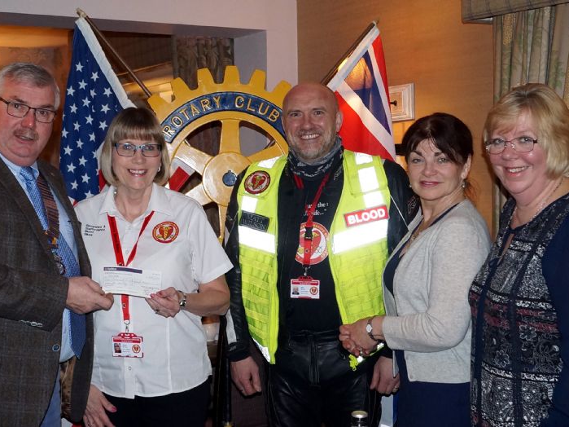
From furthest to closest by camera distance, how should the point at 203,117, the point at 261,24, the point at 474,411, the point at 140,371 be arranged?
the point at 261,24 → the point at 203,117 → the point at 140,371 → the point at 474,411

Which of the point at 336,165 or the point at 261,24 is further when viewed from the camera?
the point at 261,24

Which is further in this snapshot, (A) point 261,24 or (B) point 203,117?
(A) point 261,24

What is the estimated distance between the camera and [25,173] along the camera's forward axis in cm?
216

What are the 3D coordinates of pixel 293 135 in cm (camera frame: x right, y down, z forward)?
(4, -31, 277)

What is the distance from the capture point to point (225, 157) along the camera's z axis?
358 centimetres

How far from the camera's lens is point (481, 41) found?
348 centimetres

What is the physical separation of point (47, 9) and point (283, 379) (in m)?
2.61

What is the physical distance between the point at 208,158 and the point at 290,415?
1.49 metres

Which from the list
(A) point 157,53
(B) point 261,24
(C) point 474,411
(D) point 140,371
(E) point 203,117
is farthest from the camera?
(A) point 157,53

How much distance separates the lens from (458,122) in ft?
7.40

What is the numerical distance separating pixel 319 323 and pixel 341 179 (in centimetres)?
57

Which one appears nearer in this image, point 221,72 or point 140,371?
point 140,371

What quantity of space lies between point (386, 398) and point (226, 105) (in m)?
1.67

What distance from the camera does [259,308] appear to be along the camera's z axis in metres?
2.70

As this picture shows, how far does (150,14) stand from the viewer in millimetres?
4254

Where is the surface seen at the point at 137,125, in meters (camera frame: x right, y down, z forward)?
(-0.52, -0.31, 2.45)

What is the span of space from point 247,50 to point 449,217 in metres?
3.00

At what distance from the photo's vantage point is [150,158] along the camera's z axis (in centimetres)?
246

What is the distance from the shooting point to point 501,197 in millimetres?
3200

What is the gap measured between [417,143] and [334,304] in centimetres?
68

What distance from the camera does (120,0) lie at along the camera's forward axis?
417 cm

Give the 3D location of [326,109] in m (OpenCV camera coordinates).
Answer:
(0.17, -0.42, 2.81)
